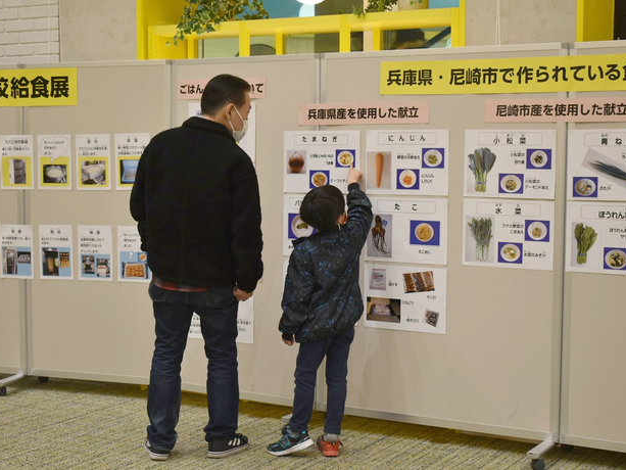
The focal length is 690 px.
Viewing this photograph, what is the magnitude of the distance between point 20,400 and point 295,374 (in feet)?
5.45

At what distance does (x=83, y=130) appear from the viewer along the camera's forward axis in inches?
146

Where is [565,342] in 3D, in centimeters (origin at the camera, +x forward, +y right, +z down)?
(293, 108, 46)

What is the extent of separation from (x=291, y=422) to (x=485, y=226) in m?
1.20

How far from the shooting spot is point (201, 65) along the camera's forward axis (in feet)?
11.5

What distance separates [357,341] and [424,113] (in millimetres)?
1103

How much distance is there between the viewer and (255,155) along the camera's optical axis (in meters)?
3.42

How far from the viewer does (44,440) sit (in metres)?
3.06

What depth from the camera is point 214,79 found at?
9.23 ft

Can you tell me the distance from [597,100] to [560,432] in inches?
55.7

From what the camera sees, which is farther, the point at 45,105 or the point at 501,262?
the point at 45,105

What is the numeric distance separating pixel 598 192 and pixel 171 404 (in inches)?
78.2

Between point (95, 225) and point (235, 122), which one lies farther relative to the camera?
point (95, 225)

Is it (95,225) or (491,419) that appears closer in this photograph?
(491,419)

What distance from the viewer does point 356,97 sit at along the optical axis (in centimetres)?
322

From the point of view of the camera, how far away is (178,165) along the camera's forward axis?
2.71 metres

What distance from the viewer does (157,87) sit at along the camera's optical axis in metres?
3.58

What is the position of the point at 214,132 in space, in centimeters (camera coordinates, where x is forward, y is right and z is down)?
(276, -39, -41)

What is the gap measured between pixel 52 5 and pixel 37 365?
8.33 feet

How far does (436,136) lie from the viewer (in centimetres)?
309

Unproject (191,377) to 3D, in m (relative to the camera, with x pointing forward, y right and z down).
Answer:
(3.57, -0.63, 0.74)
